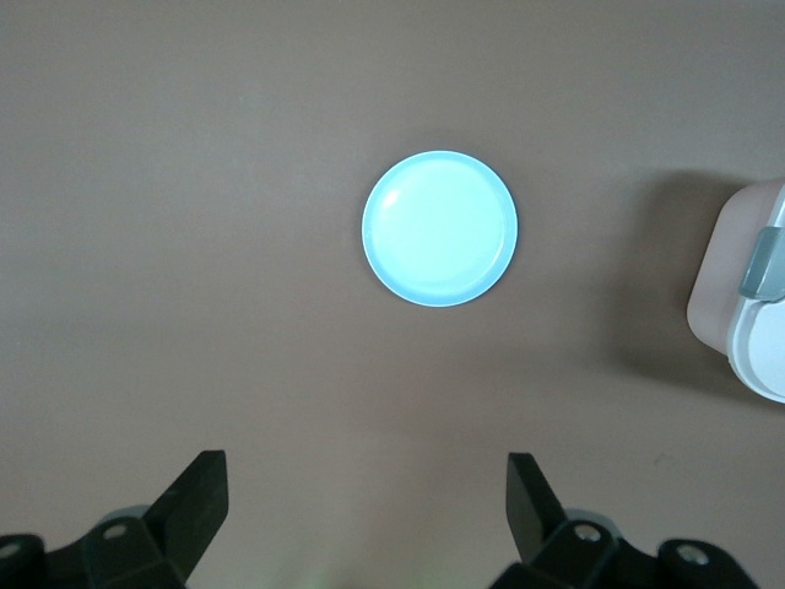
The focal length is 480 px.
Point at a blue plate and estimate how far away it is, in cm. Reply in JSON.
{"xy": [439, 220], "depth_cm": 58.1}
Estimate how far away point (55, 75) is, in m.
0.596
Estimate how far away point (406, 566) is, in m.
0.668
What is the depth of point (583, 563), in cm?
9.5
